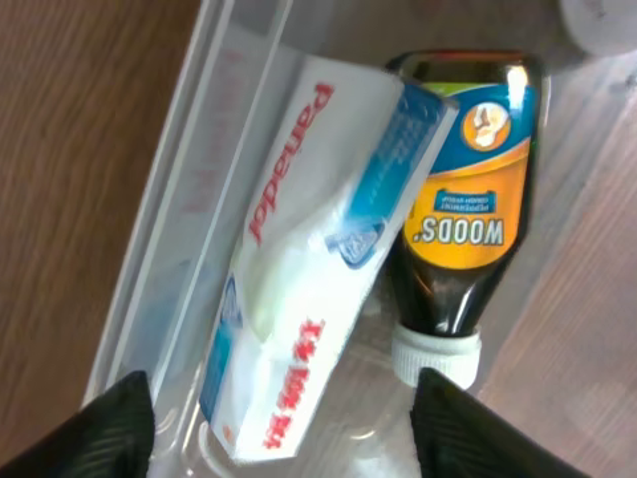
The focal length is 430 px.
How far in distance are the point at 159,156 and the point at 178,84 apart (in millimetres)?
30

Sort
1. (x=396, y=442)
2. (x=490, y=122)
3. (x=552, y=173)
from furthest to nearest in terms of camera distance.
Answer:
(x=396, y=442)
(x=552, y=173)
(x=490, y=122)

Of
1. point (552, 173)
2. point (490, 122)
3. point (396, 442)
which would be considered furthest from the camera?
point (396, 442)

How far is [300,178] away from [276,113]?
0.06 metres

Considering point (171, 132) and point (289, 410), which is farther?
point (171, 132)

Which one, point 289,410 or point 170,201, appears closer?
point 289,410

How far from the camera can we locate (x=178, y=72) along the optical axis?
0.566 ft

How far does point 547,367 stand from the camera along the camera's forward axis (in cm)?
18.5

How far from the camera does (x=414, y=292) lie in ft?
0.48

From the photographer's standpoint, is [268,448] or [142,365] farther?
[142,365]

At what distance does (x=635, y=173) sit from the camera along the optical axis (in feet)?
0.56

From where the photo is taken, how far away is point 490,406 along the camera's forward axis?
0.19 meters

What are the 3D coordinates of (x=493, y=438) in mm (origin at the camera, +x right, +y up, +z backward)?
(26, -30, -65)

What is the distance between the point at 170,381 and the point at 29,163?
117mm

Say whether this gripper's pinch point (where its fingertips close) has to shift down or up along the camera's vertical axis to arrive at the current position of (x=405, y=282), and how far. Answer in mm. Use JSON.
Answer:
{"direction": "up", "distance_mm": 19}

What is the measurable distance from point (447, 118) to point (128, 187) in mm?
135

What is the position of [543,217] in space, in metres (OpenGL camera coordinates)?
(0.087, 0.009, -0.174)

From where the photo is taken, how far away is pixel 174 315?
0.618 ft

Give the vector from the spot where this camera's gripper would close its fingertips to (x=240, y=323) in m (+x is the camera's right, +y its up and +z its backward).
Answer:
(-0.016, 0.008, -0.036)

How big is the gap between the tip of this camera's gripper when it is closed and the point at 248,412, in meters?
0.04

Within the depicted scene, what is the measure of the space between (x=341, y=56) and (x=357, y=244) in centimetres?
8.4

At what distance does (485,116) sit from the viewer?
132 mm

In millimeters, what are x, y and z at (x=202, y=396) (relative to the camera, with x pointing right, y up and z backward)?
(-40, -53, -144)

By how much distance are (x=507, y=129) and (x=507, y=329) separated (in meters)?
0.09

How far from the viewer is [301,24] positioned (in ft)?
0.55

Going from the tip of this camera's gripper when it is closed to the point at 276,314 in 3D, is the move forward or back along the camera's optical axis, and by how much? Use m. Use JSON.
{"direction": "forward", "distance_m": 0.034}

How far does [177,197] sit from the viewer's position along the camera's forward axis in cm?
18.1
